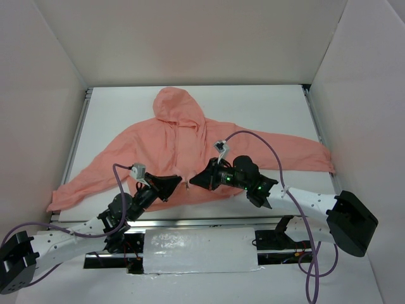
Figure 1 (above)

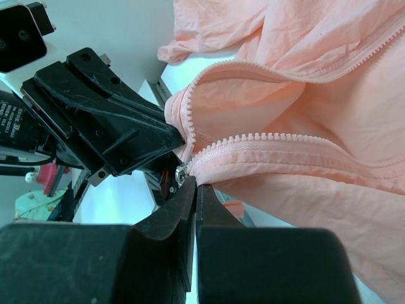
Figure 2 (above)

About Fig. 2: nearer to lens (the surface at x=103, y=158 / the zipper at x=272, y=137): zipper at x=272, y=137
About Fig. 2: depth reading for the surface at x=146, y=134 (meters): 0.18
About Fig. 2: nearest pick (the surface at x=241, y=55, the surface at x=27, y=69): surface at x=27, y=69
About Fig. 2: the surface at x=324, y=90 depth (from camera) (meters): 0.27
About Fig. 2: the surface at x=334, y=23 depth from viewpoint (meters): 0.26
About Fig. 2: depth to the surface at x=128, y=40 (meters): 0.60
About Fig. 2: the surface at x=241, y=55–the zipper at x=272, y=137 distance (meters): 0.29
